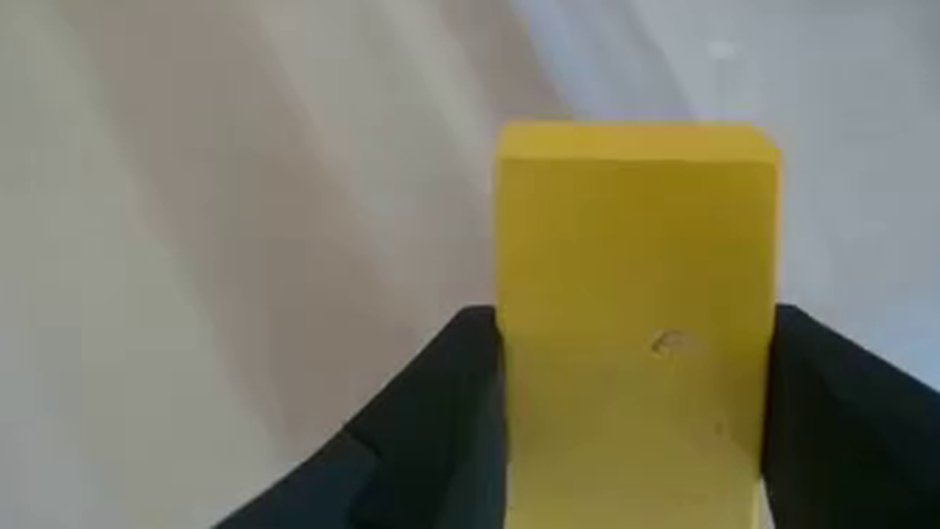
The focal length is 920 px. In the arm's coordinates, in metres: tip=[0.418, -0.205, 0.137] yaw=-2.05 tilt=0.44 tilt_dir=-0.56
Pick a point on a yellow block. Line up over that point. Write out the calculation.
Yellow block: pixel (639, 373)
Where the gripper would land: (612, 360)
Offset right in the picture ≈ 0.001 m
Offset up in the picture ≈ 0.000 m
Picture right, in the arm's axes = (cos(yaw), sin(yaw)) = (cos(-2.05), sin(-2.05)) = (-0.461, -0.887)
Picture up, in the arm's axes = (-sin(yaw), cos(yaw)) = (0.887, -0.461)
Move = offset right × picture right + offset up × picture up = 0.001 × (-0.461, -0.887) + 0.000 × (0.887, -0.461) = (0.000, -0.001) m
New position = tip + move = (0.418, -0.205) + (0.000, -0.001) = (0.418, -0.206) m
Length of the move = √(0.000² + (-0.001)²) = 0.001 m
Already lined up (within 0.02 m)? 0.001 < 0.02, so yes
